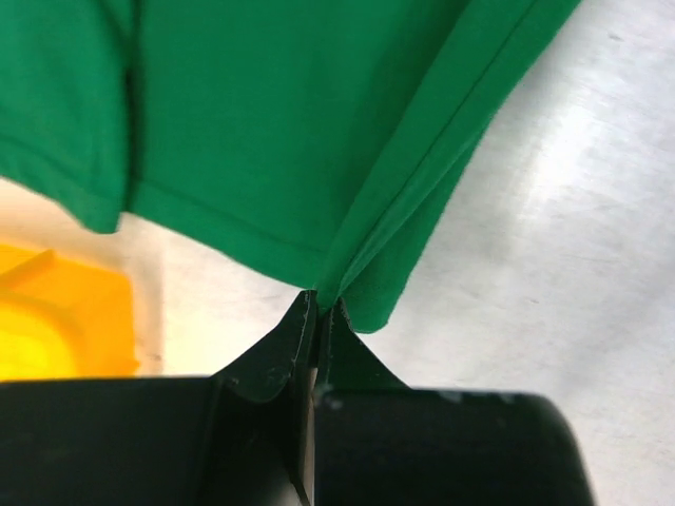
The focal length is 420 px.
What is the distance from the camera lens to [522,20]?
0.131 meters

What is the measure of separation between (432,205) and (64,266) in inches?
7.28

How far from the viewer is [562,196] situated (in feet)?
0.543

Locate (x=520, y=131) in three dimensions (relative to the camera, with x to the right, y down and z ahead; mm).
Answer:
(71, -49, 158)

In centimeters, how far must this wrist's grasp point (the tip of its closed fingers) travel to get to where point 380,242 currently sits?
3.2

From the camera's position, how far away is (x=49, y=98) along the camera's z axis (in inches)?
7.09

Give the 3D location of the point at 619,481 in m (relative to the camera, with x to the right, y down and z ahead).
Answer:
(0.154, 0.121, 0.223)

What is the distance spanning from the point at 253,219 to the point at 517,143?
0.116 m

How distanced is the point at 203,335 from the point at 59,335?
7.8cm

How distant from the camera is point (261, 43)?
0.158 meters

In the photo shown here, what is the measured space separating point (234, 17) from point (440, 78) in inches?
3.18

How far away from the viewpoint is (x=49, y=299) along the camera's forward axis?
0.176 metres

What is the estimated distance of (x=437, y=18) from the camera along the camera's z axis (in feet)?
0.470

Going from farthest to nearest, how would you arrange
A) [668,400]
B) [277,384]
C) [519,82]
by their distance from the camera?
1. [668,400]
2. [519,82]
3. [277,384]

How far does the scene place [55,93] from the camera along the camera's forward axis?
179mm

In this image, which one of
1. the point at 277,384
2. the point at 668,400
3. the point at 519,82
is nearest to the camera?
the point at 277,384

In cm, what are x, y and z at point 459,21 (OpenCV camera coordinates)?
(4.1, -7.8, 13.6)

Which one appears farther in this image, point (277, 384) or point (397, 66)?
point (397, 66)

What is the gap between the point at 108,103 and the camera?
0.177m

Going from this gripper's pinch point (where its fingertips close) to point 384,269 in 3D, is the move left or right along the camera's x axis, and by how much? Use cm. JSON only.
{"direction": "right", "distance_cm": 2.6}

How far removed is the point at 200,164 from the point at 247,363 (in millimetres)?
124

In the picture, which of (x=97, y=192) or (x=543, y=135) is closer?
(x=543, y=135)

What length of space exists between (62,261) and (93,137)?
72 millimetres

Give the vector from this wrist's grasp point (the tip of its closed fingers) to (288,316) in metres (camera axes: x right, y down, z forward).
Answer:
(-0.008, 0.000, -0.030)

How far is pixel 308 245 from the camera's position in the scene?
0.193 meters

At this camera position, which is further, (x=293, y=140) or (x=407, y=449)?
(x=293, y=140)

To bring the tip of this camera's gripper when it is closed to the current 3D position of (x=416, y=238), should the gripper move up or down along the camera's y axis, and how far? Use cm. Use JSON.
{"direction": "up", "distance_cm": 2.5}
